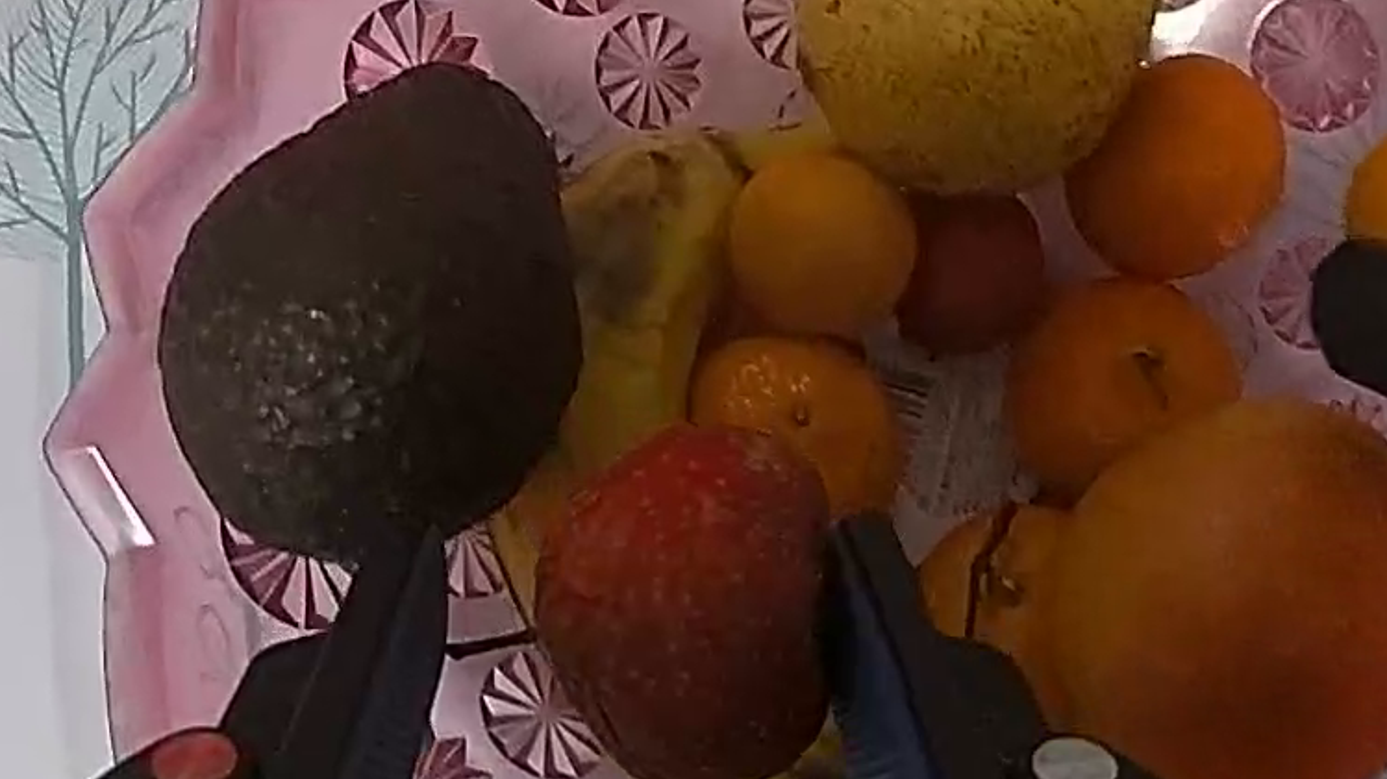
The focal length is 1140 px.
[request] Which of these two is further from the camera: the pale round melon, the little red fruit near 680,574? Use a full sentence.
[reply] Depth comparison of the pale round melon and the little red fruit near 680,574: the farther is the pale round melon.
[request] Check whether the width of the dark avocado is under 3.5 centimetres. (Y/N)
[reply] N
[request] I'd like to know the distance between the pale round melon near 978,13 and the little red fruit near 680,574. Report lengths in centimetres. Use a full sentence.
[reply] The little red fruit near 680,574 lies at a distance from the pale round melon near 978,13 of about 10.6 centimetres.
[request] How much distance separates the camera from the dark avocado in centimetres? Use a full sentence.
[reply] From where the picture was taken, the dark avocado is about 13.3 centimetres away.
